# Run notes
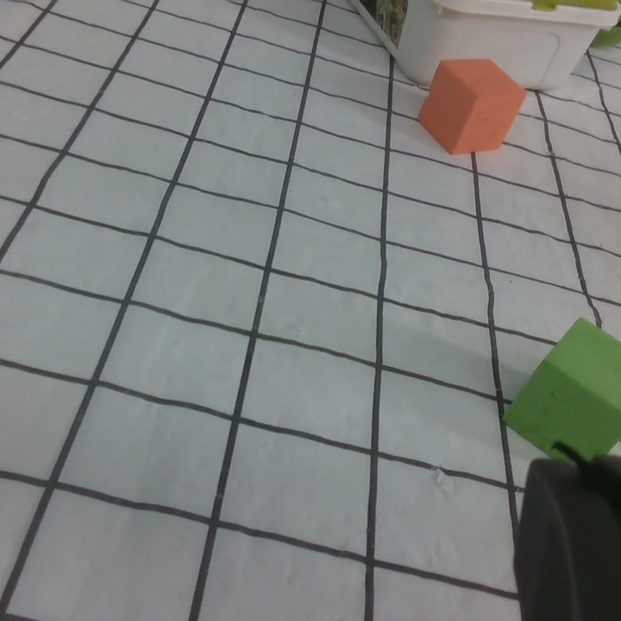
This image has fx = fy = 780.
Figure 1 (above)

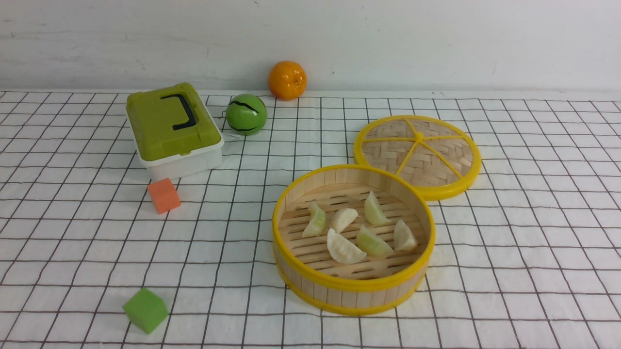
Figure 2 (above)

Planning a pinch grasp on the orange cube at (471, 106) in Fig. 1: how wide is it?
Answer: Roughly 4.6 centimetres
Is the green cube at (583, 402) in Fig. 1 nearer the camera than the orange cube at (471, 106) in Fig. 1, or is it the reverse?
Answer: The green cube
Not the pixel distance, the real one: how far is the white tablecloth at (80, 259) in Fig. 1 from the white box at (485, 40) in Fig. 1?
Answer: Roughly 26.8 centimetres
